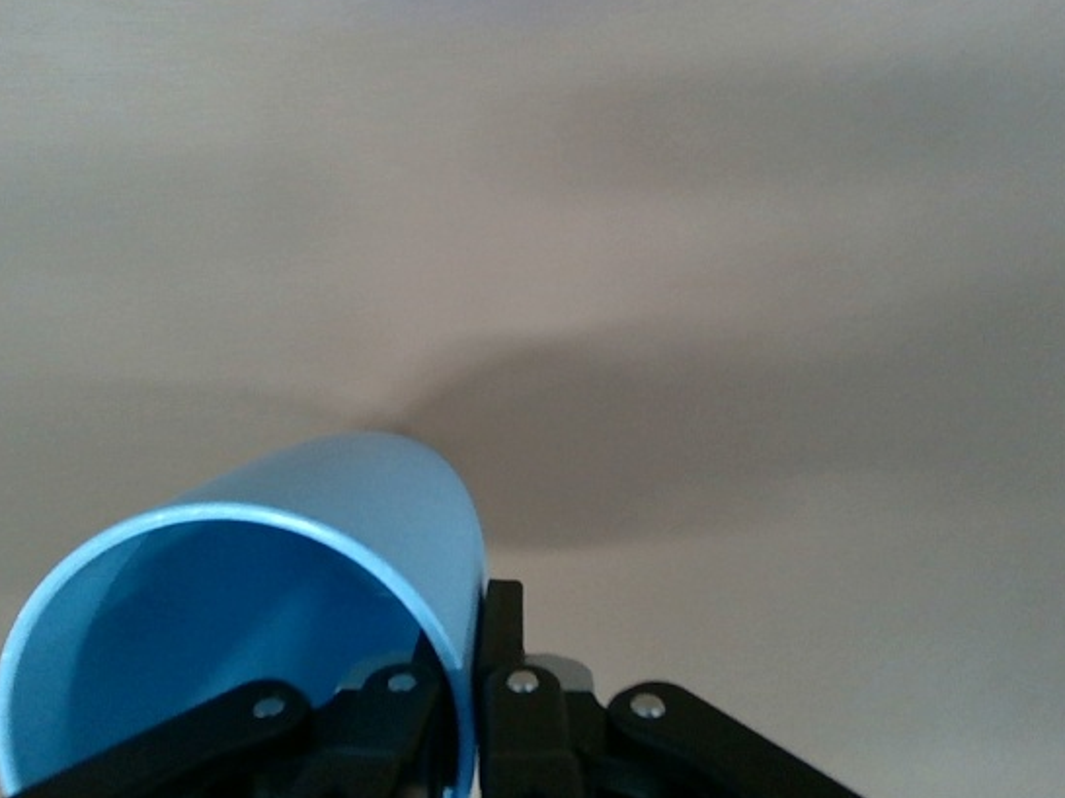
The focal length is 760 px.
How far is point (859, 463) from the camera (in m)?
0.244
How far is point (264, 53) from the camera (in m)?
0.199
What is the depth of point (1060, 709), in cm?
28.3
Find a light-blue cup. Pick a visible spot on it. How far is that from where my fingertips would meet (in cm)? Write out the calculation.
Where the fingertips would meet: at (483, 627), depth ≈ 16.4 cm
Light-blue cup: at (305, 568), depth ≈ 20.5 cm
Ahead = object depth - fingertip depth = 20.5 - 16.4 = 4.1 cm
Right of the fingertips ≈ -5.1 cm
Down from the fingertips ≈ -0.1 cm
Distance = √(ahead² + right² + down²) = √(4.1² + (-5.1)² + (-0.1)²) = 6.5 cm
